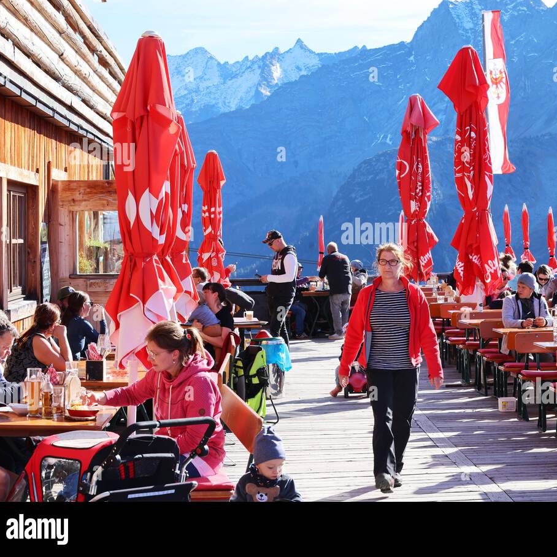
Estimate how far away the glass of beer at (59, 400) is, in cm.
493.0
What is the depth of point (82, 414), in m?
4.875
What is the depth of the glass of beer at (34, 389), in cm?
498.4
